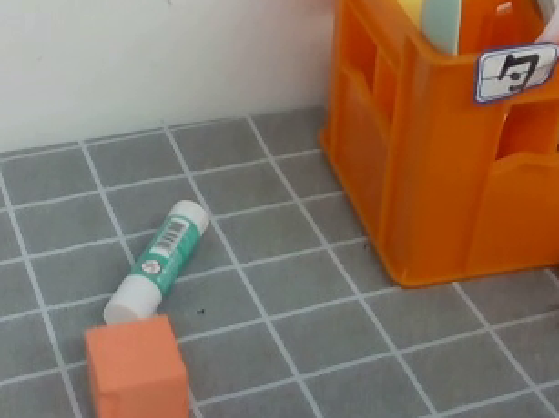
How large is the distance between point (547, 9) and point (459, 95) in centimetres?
7.2

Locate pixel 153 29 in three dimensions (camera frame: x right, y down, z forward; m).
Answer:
(-0.070, -0.100, 0.617)

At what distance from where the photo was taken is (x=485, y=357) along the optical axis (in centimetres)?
51.4

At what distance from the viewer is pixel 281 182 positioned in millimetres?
615

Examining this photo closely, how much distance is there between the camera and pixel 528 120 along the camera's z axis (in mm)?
502

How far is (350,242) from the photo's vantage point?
576 mm

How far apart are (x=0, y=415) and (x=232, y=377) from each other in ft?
0.338

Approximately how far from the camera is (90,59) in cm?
61.4

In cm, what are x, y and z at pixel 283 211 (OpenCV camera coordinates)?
(0.2, 0.1, 59.4)

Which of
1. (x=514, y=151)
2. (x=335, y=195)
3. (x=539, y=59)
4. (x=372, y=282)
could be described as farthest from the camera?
(x=335, y=195)

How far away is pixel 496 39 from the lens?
548 millimetres

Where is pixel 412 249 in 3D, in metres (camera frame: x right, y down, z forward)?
(0.064, 0.020, 0.532)

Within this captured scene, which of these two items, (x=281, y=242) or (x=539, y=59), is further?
(x=281, y=242)

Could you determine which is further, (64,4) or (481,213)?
(64,4)

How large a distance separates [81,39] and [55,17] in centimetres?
2.0

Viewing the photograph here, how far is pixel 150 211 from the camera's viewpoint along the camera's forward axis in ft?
1.930

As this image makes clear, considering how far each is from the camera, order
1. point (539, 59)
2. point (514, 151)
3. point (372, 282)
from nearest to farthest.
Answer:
point (539, 59), point (514, 151), point (372, 282)

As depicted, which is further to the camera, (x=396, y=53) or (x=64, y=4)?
(x=64, y=4)

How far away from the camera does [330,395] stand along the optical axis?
1.610 ft

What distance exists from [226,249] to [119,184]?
3.17 inches

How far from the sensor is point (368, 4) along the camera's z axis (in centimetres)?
53.9

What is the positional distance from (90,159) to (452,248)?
0.216m
